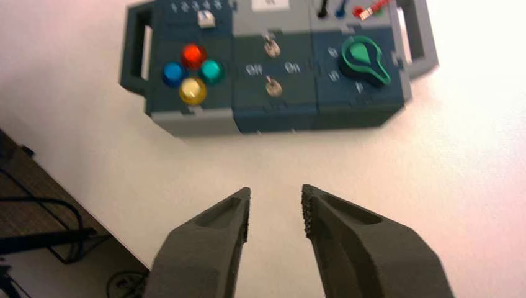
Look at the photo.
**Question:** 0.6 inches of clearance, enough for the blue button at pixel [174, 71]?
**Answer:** nope

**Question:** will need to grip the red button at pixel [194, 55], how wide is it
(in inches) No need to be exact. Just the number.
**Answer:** 1

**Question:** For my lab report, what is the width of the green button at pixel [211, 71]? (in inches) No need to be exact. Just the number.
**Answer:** 1

